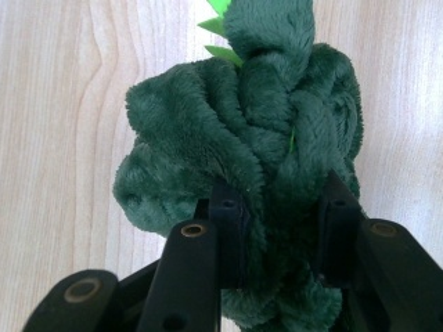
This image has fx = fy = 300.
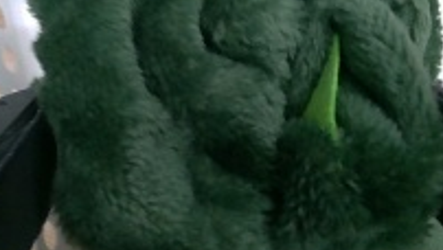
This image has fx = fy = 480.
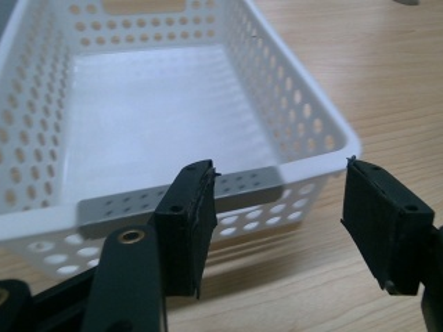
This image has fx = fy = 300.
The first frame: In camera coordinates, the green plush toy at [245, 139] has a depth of 82 mm.
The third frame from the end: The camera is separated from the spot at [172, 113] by 87 mm.
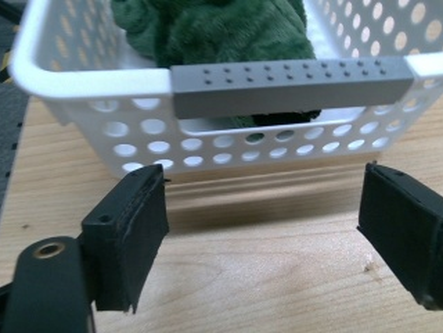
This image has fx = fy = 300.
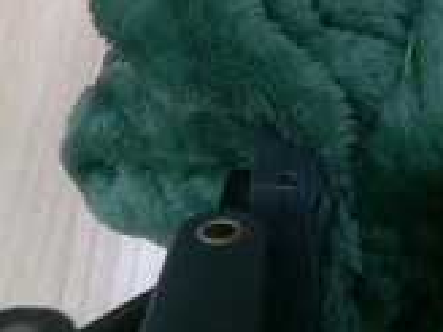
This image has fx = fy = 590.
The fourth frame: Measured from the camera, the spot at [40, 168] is 162 mm away.
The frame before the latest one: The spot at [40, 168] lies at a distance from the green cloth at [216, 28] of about 116 mm.
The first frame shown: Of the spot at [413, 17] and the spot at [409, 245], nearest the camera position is the spot at [409, 245].
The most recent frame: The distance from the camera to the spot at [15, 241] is 274 mm.
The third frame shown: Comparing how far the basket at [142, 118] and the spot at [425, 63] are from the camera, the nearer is the basket at [142, 118].
